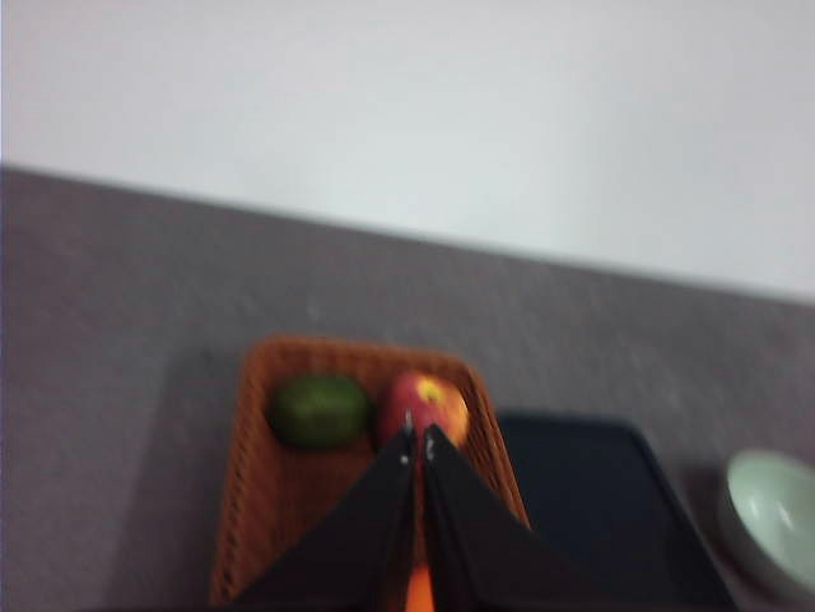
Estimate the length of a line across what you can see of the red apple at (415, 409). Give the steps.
Physical size ~ 6.6 cm
Opposite edges: (382, 406), (468, 415)
Size in the image = sqrt((468 - 382)**2 + (415 - 406)**2) = 86 px
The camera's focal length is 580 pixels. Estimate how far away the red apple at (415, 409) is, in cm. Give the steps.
Distance from the camera = focal length * physical size / size in the image = 580 * 6.6 / 86 = 44.5 cm
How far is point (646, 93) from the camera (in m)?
0.721
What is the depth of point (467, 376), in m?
0.494
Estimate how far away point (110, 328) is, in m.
0.514
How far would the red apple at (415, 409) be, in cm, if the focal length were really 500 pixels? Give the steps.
Distance from the camera = focal length * physical size / size in the image = 500 * 6.6 / 86 = 38.4 cm
